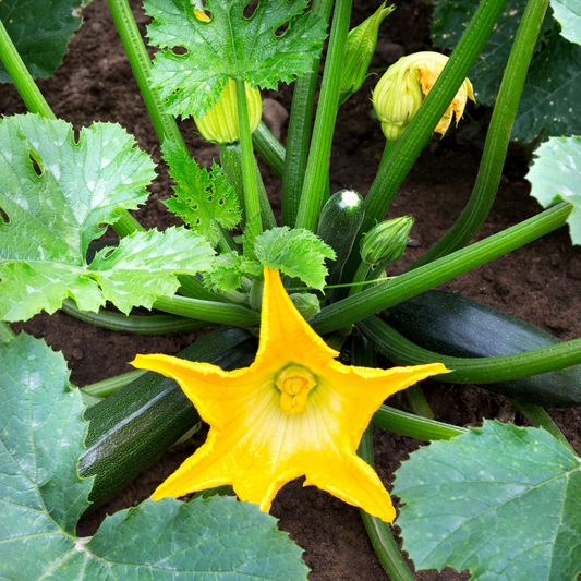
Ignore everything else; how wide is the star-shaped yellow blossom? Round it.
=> 16 centimeters
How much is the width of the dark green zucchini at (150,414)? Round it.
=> 5 centimeters
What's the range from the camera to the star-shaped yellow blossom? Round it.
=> 51 centimeters
